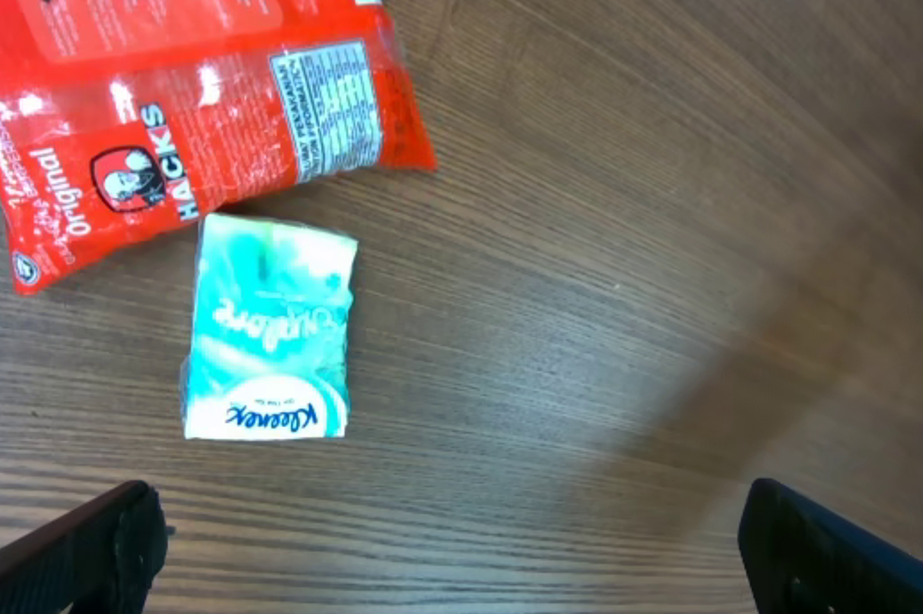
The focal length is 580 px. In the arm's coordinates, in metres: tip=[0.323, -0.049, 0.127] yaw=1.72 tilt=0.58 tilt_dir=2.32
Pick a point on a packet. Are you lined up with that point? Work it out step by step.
Packet: pixel (263, 373)
Where the gripper would land: (291, 365)
Offset right in the picture ≈ -0.009 m
Offset up in the picture ≈ -0.002 m
Picture right, in the arm's axes = (cos(yaw), sin(yaw)) = (cos(1.72), sin(1.72)) = (-0.149, 0.989)
Picture up, in the arm's axes = (-sin(yaw), cos(yaw)) = (-0.989, -0.149)
Move = offset right · picture right + offset up · picture up = -0.009 · (-0.149, 0.989) + (-0.002) · (-0.989, -0.149) = (0.003, -0.009) m
Goal = tip + move = (0.323, -0.049) + (0.003, -0.009) = (0.326, -0.058) m
Distance to move = √(0.003² + (-0.009)²) = 0.009 m
Lined up (within 0.02 m)? 0.009 < 0.02, so yes
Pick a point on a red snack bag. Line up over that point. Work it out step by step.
Red snack bag: pixel (163, 99)
Where the gripper would land: (291, 365)
Offset right in the picture ≈ -0.034 m
Offset up in the picture ≈ 0.081 m
Picture right, in the arm's axes = (cos(yaw), sin(yaw)) = (cos(1.72), sin(1.72)) = (-0.149, 0.989)
Picture up, in the arm's axes = (-sin(yaw), cos(yaw)) = (-0.989, -0.149)
Move = offset right · picture right + offset up · picture up = -0.034 · (-0.149, 0.989) + 0.081 · (-0.989, -0.149) = (-0.075, -0.046) m
Goal = tip + move = (0.323, -0.049) + (-0.075, -0.046) = (0.248, -0.095) m
Distance to move = √((-0.075)² + (-0.046)²) = 0.088 m
Lined up before the move (within 0.02 m)? 0.088 ≥ 0.02, so no
